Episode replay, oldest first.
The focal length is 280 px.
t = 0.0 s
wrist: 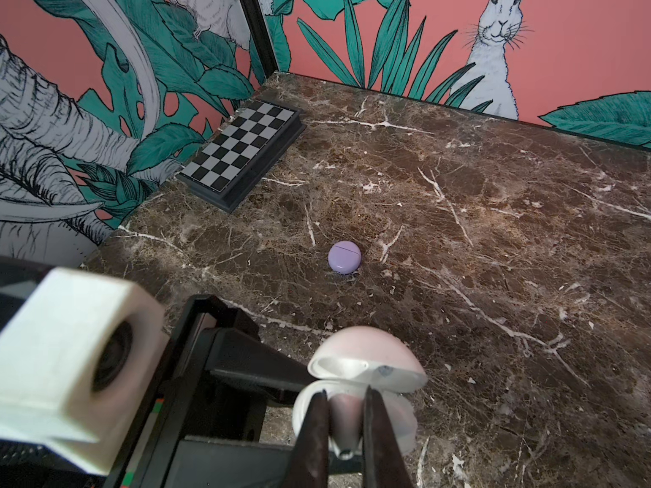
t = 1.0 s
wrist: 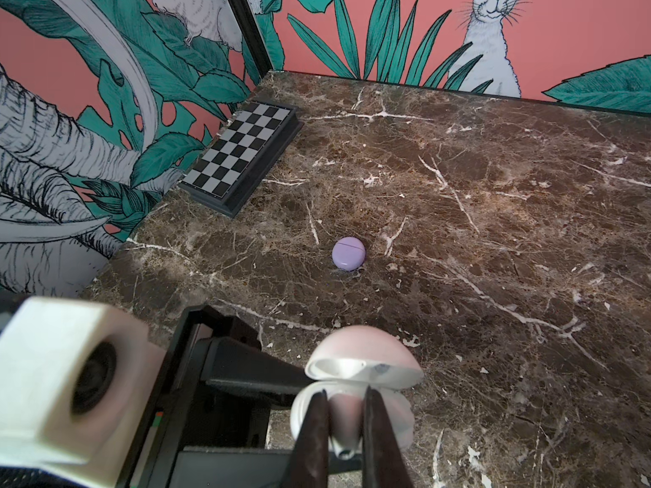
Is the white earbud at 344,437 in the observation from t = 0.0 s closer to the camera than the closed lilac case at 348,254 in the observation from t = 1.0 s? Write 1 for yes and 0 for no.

1

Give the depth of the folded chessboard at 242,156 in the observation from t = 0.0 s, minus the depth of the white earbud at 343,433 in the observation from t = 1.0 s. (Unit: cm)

44.5 cm.

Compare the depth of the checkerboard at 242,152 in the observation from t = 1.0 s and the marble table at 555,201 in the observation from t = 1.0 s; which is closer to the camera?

The marble table.

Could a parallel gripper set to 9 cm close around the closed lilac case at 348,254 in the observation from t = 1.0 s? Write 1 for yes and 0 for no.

1

